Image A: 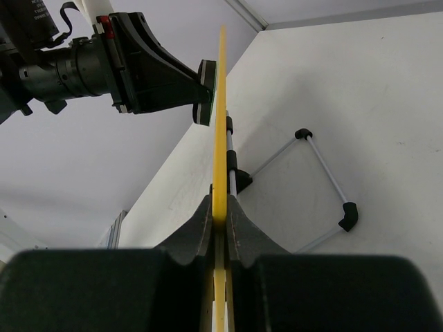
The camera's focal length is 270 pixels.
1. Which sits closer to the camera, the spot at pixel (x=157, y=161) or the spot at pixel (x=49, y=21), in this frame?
spot at pixel (x=49, y=21)
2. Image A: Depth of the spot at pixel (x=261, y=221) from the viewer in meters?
0.328
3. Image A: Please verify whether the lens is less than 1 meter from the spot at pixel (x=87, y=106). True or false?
True
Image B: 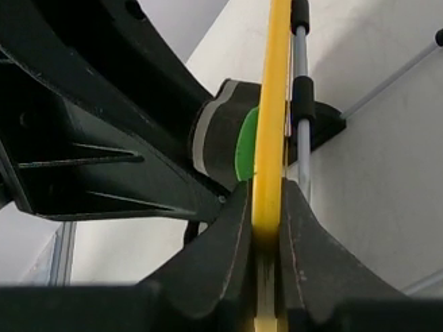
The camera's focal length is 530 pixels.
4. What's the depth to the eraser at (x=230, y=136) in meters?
0.161
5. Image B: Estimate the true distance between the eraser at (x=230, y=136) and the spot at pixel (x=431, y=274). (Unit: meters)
0.148
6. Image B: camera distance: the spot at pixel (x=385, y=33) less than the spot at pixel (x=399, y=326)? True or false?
False
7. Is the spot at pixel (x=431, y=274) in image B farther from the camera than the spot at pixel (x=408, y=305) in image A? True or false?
True
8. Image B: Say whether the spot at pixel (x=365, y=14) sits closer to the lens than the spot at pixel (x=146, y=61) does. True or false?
False
